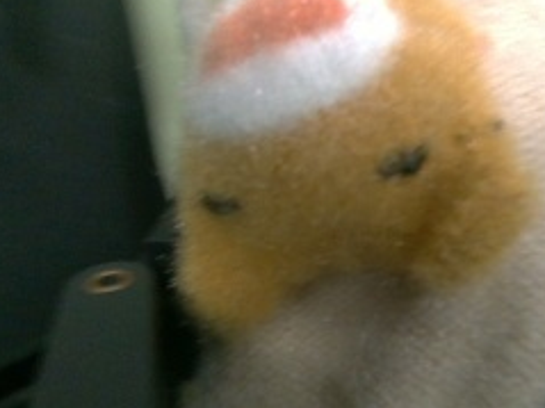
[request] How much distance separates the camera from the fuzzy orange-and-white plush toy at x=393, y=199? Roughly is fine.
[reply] 7 centimetres
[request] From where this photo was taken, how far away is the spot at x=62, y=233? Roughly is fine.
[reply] 13 centimetres
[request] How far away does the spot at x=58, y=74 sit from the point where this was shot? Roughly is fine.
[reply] 14 centimetres
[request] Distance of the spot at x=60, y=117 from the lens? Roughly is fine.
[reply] 14 centimetres
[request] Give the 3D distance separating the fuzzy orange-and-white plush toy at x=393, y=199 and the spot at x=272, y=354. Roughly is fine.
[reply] 3 centimetres
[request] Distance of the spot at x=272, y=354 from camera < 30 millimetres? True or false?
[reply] False
